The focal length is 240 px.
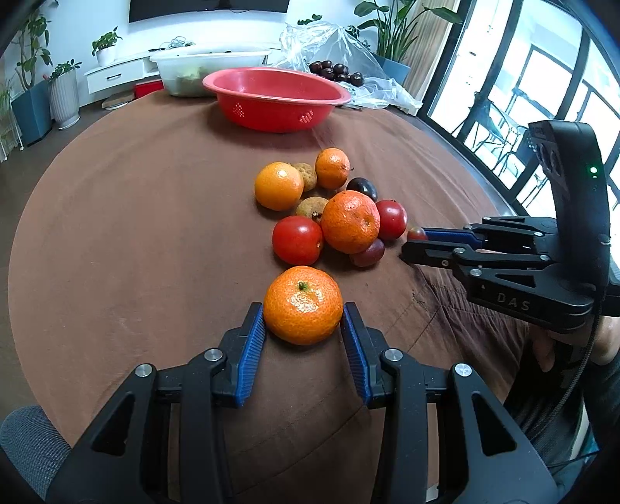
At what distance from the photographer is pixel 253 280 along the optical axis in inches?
5.68

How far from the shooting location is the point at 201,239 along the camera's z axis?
6.10 inches

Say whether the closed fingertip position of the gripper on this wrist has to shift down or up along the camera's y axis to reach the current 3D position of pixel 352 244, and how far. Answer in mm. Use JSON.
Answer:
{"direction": "up", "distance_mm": 37}

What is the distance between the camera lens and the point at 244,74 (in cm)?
29.3

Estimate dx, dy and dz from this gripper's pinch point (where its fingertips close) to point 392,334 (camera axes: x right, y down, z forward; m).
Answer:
(0.057, 0.021, 0.008)

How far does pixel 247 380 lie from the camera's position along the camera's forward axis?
0.075 meters

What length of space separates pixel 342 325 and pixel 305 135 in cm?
24.3

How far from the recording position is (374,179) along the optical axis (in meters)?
0.247

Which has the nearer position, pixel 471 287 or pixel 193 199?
pixel 471 287

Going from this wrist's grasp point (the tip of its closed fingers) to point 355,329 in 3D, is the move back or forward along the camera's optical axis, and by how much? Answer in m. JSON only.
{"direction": "back", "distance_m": 0.034}

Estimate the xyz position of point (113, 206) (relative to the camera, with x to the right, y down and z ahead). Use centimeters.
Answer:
(-16.2, -3.5, 15.5)

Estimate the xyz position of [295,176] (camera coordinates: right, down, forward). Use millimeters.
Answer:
(-5, -52, 170)

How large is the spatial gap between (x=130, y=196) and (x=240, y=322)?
0.149 meters

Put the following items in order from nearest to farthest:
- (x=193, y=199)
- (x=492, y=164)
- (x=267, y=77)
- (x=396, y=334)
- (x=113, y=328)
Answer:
1. (x=113, y=328)
2. (x=396, y=334)
3. (x=193, y=199)
4. (x=267, y=77)
5. (x=492, y=164)

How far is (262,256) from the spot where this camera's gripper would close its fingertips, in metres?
0.048

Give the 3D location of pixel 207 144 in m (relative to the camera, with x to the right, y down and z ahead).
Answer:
(-0.104, -0.112, 0.229)

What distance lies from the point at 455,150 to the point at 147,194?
2.559 m

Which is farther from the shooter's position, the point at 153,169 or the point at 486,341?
the point at 153,169

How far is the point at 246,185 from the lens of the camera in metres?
0.198

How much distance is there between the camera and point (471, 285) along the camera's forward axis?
0.339 ft

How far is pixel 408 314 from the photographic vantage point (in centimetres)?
15.0

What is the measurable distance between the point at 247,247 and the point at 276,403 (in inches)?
3.95

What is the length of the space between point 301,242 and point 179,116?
0.281 meters

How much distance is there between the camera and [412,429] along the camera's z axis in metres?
0.044

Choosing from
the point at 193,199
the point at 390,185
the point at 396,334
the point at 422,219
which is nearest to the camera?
the point at 396,334

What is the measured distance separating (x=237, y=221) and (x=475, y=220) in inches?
11.36
